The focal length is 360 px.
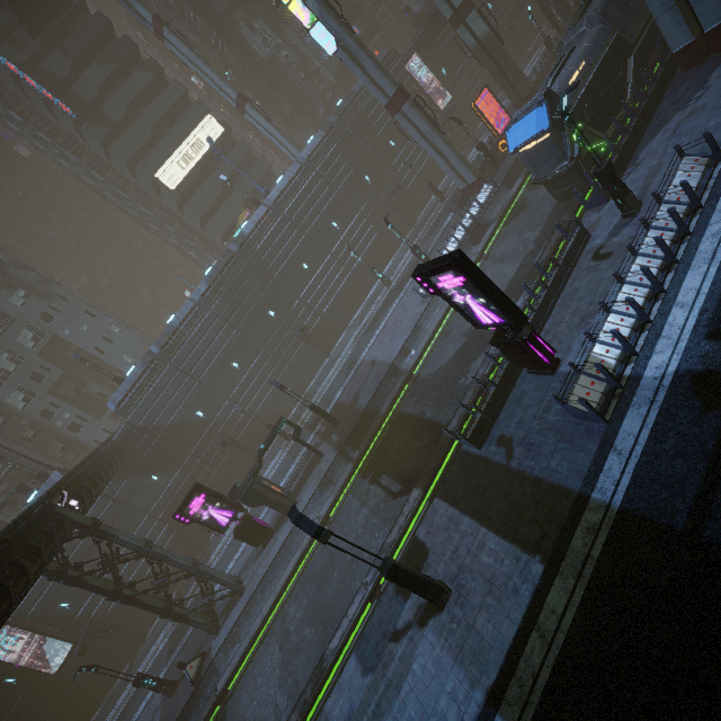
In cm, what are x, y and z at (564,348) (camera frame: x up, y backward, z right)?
(44, -1336, 758)

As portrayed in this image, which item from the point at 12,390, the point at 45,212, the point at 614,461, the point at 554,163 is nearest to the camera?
the point at 614,461

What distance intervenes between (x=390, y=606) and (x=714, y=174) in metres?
19.0

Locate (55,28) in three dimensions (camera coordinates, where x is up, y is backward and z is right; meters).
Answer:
(35.09, -38.12, -32.23)

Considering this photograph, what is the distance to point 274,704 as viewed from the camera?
1611cm

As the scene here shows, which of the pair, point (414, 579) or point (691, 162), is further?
point (691, 162)

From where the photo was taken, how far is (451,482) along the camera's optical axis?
45.8ft

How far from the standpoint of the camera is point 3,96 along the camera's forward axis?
1699 inches

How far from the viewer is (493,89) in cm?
4622

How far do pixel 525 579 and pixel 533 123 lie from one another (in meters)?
19.6

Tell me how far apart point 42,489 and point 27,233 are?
5186cm

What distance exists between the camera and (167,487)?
1277 inches

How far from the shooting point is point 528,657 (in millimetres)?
8688

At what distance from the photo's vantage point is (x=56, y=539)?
16.6 m

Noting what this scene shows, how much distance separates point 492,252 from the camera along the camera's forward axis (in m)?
24.7

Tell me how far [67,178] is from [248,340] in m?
52.5

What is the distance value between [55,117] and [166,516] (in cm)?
4548

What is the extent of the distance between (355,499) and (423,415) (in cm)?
617

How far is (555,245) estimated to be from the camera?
60.0 ft

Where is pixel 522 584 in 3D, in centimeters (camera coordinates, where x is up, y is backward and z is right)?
(-606, -977, 438)

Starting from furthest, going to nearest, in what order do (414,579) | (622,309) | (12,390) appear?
(12,390), (622,309), (414,579)

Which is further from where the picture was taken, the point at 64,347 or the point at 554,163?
the point at 64,347

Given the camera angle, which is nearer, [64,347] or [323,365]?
[323,365]
